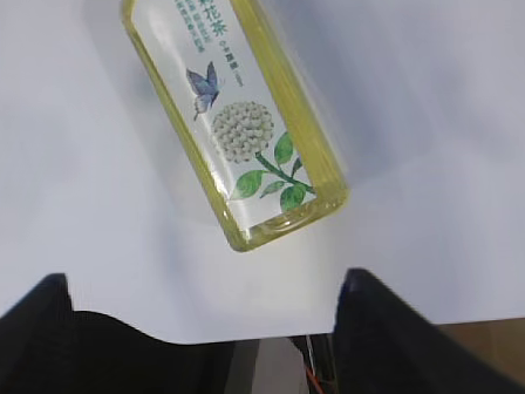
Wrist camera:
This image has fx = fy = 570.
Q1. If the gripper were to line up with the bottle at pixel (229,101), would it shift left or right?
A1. right

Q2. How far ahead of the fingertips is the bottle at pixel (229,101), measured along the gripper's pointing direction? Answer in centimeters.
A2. 13.4

